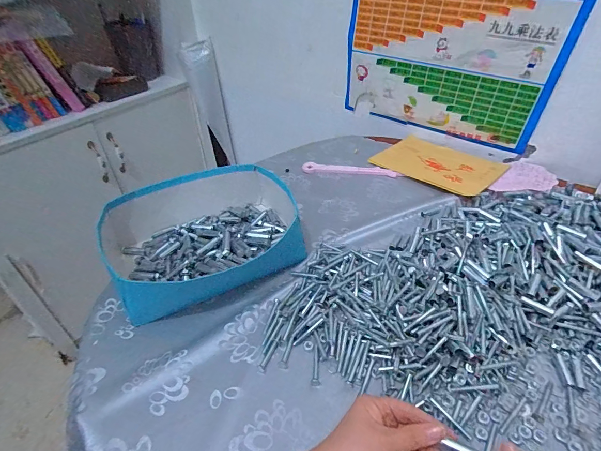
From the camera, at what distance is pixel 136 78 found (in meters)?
1.28

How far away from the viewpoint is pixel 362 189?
744 mm

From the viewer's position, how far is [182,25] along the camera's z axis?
3.766 feet

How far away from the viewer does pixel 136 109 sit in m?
1.12

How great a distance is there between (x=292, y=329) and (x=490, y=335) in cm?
25.8

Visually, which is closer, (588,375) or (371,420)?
(371,420)

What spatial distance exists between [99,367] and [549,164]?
92.7 centimetres

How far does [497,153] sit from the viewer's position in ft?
2.75

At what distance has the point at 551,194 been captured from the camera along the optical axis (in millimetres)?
655

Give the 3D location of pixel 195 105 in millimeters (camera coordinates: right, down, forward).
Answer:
(-400, -456, 1298)

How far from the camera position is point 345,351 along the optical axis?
443mm

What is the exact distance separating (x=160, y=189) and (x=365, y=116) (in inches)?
24.14

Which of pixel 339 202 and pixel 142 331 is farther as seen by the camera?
pixel 339 202

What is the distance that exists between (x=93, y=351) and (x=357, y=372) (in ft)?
1.15

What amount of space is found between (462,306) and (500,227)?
195mm

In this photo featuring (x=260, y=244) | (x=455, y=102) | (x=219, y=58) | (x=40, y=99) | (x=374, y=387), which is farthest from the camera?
(x=219, y=58)

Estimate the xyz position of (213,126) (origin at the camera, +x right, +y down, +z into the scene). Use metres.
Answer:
(-0.345, -0.390, 1.358)

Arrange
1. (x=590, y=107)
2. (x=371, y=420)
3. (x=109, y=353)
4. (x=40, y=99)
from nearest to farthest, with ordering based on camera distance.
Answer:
(x=371, y=420) < (x=109, y=353) < (x=590, y=107) < (x=40, y=99)

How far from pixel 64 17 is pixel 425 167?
1101 millimetres

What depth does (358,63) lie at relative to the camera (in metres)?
0.89

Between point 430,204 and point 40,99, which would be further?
point 40,99

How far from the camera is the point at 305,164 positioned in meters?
0.82

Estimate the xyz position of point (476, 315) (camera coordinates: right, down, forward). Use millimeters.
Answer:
(230, 117, 446)
